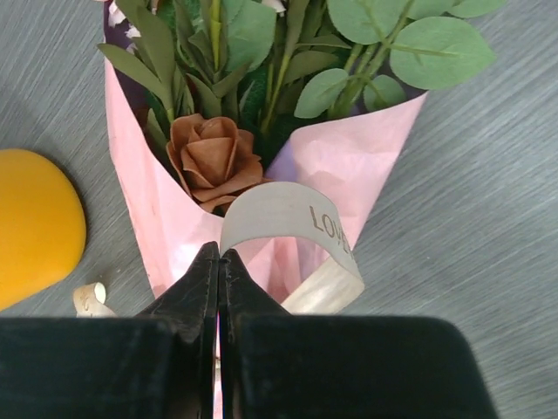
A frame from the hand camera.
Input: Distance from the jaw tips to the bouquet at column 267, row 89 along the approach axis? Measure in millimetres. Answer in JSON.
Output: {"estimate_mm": 90}
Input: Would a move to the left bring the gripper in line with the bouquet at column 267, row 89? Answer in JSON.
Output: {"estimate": false}
